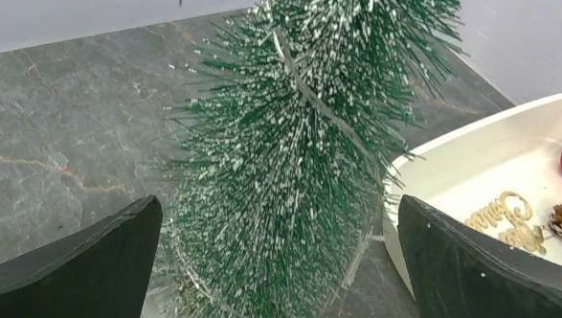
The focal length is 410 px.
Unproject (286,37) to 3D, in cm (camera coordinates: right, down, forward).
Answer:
(0.2, -4.1, 14.0)

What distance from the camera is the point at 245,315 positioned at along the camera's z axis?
0.788ft

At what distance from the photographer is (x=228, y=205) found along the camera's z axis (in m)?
0.189

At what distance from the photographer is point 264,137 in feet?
0.529

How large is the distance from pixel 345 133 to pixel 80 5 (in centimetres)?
60.1

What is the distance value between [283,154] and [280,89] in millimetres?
27

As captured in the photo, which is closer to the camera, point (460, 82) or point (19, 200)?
point (19, 200)

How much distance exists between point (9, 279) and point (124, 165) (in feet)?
1.273

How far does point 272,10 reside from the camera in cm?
13.8

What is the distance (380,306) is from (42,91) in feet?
1.499

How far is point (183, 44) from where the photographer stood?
59.3 cm

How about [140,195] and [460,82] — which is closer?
[140,195]

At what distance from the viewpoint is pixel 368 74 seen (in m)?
0.145

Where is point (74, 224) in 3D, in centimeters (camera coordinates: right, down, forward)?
(-19.8, 6.3, 39.5)

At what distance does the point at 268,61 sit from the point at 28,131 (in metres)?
0.418

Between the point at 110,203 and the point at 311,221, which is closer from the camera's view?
the point at 311,221

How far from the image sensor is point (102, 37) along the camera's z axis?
0.583 meters

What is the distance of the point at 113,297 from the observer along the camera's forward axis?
0.109 m

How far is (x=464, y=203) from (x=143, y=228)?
1.354ft

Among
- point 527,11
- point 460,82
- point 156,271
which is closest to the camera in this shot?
point 156,271

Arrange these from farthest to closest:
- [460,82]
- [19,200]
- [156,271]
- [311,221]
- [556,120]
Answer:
1. [460,82]
2. [556,120]
3. [19,200]
4. [156,271]
5. [311,221]

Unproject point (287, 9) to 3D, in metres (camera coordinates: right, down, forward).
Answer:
(0.002, -0.050, 0.137)

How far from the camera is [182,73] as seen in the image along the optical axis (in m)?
0.552
